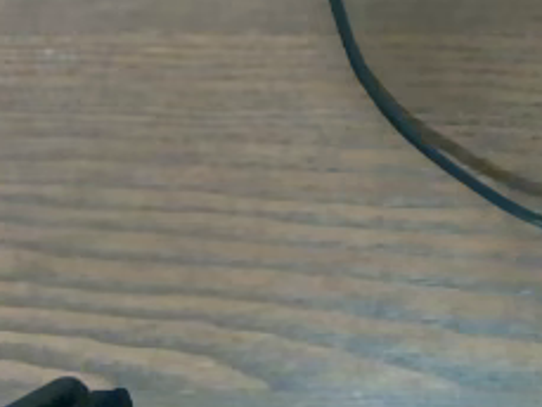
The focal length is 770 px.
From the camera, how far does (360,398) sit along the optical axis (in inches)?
11.84

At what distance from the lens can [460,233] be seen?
29.7 centimetres

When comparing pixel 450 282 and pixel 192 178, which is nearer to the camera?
pixel 450 282

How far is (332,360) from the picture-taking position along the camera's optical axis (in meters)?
0.305

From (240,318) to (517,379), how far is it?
0.363ft

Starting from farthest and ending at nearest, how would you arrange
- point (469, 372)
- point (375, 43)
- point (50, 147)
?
point (50, 147), point (375, 43), point (469, 372)

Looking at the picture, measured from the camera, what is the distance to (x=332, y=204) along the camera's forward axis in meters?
0.312

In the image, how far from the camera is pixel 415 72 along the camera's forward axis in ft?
1.015

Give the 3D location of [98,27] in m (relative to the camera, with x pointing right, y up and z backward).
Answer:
(-0.071, 0.075, -0.348)

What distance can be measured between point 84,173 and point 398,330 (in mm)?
144

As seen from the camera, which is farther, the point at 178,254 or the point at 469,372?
the point at 178,254

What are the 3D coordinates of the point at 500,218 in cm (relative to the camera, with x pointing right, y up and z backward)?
(9.0, -0.7, -29.4)

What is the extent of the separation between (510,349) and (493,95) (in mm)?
101

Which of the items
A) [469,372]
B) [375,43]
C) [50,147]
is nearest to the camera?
[469,372]

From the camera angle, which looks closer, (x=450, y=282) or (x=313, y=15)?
(x=450, y=282)

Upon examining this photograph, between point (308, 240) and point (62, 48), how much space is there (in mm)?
135

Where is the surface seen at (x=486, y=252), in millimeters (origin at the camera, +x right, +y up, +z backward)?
(84, -20, -294)

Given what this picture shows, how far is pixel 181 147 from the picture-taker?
0.332 m

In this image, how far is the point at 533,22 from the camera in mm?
298

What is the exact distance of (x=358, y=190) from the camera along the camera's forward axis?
1.018 feet

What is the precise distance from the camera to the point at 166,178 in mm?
332

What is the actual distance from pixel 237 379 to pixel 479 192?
0.389ft
